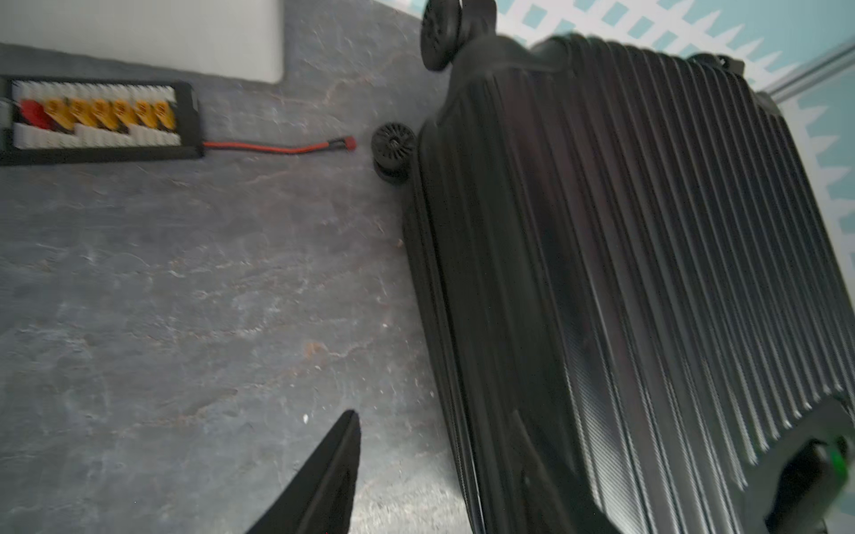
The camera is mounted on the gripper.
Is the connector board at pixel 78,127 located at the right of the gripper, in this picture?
no
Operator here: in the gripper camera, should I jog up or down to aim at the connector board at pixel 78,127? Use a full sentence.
In image space, the end effector points at the connector board at pixel 78,127 after moving up.
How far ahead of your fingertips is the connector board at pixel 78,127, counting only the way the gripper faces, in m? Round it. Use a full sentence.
The remaining forward travel before the fingers are even with the connector board at pixel 78,127 is 0.21 meters.
